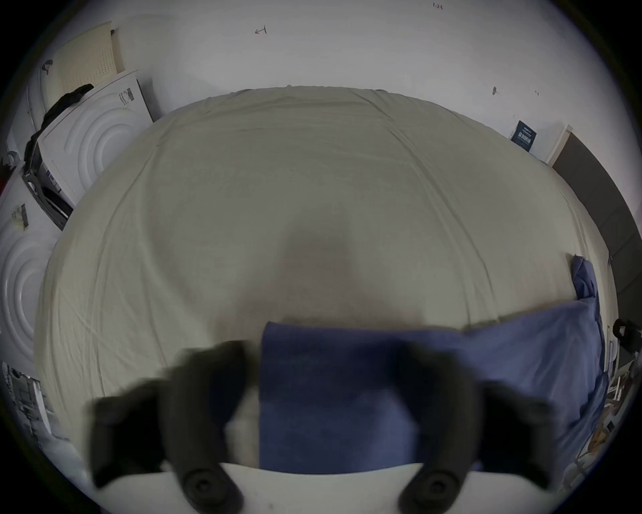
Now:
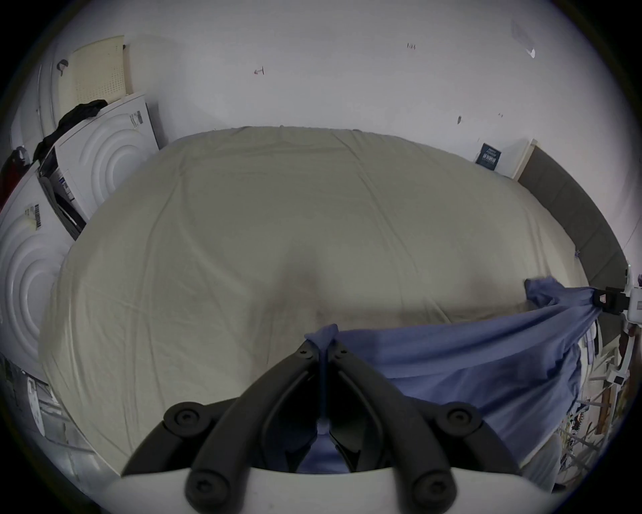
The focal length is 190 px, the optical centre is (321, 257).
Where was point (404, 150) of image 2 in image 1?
[437, 113]
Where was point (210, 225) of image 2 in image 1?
[170, 203]
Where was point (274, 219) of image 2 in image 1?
[252, 189]
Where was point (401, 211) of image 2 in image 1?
[448, 183]
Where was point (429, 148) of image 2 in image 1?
[463, 117]
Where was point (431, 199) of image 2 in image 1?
[481, 173]
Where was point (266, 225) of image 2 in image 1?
[239, 199]
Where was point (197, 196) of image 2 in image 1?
[168, 167]
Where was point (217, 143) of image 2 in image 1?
[210, 107]
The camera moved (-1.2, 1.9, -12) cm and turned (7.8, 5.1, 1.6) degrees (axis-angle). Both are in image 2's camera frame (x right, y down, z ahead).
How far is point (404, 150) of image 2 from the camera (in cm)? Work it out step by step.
Match in image 1: (437, 113)
Lens distortion: too large to triangulate
Estimated depth ~ 58.9 cm
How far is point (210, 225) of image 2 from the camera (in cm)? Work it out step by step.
Match in image 1: (170, 203)
Lens distortion: too large to triangulate
Estimated depth ~ 28.8 cm
